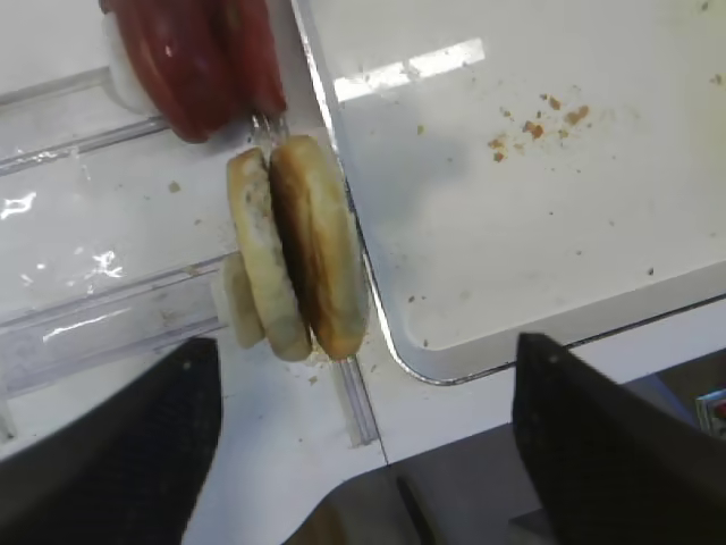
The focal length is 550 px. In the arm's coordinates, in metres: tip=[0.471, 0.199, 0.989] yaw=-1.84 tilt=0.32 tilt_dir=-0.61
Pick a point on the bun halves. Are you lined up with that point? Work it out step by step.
Bun halves: pixel (302, 261)
Where the gripper would land: (343, 312)
Gap right in the picture: about -0.014 m
Gap up in the picture: about 0.016 m
Picture right, in the arm's axes = (cos(yaw), sin(yaw)) = (cos(-1.84), sin(-1.84)) = (-0.266, -0.964)
Picture up, in the arm's axes = (-sin(yaw), cos(yaw)) = (0.964, -0.266)
Move = gap right * picture right + gap up * picture up = -0.014 * (-0.266, -0.964) + 0.016 * (0.964, -0.266) = (0.019, 0.009) m
Target = tip + move = (0.471, 0.199) + (0.019, 0.009) = (0.490, 0.208) m
Length of the move = sqrt(0.019^2 + 0.009^2) = 0.021 m
Lined up (within 0.02 m)? 0.021 >= 0.02, so no
